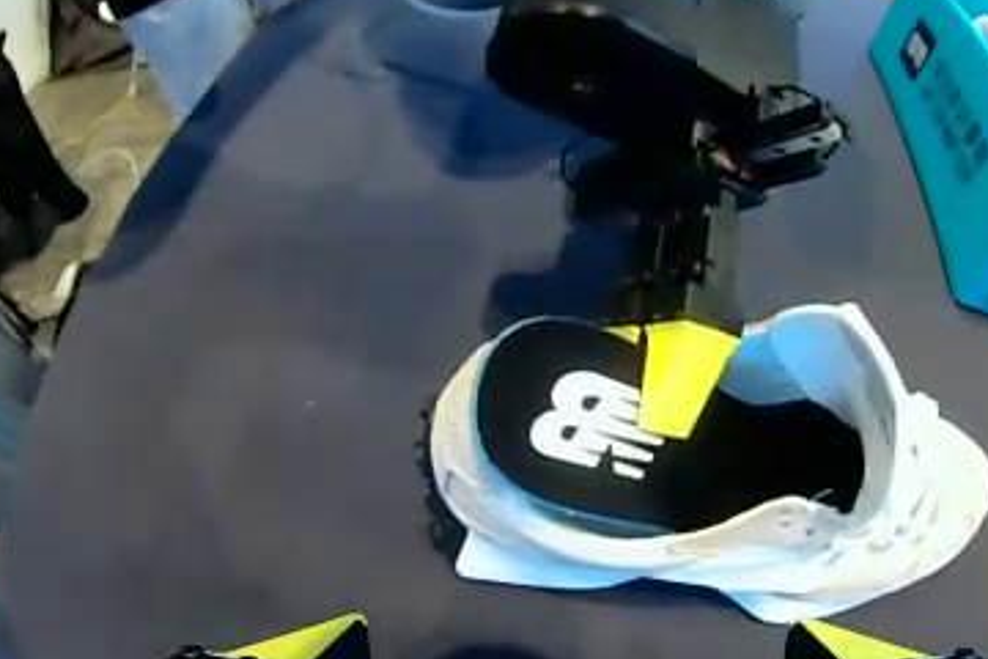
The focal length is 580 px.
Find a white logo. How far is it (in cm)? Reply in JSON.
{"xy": [588, 426], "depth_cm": 18.9}
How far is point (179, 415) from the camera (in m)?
0.276
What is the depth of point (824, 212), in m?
0.380
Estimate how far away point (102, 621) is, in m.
0.226
